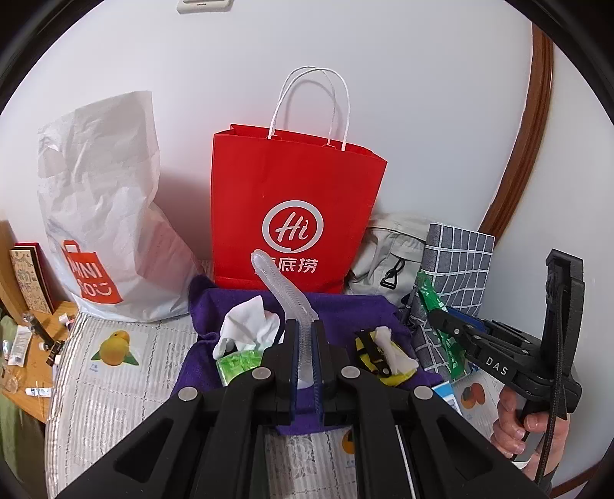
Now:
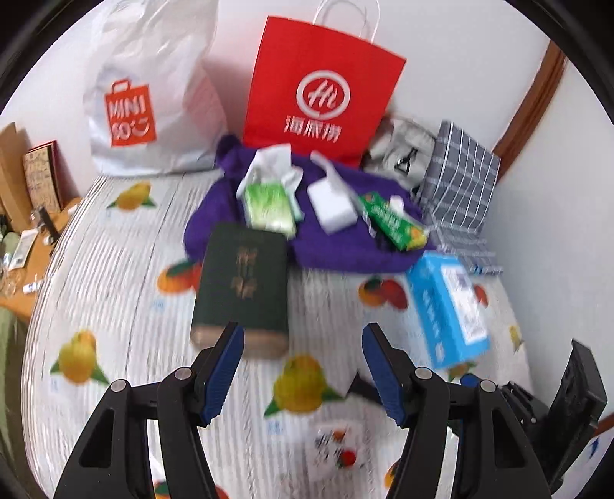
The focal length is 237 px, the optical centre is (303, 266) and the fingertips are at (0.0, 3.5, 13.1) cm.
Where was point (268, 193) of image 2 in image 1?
[241, 363]
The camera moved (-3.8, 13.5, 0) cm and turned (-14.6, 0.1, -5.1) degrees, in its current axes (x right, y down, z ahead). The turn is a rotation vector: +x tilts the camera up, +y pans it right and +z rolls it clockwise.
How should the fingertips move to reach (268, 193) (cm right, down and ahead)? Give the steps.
In image 1: (241, 363)
Lens distortion: too large to triangulate
Depth by eye: about 28.5 cm
Right of the camera: about -4.4 cm
Down from the camera: about -9.2 cm
From the fingertips = (right, down, depth) - fingertips = (-4.4, -9.2, 28.5) - (0.0, 3.5, 13.1) = (-4.4, -12.7, 15.4) cm
Between the fingers? no
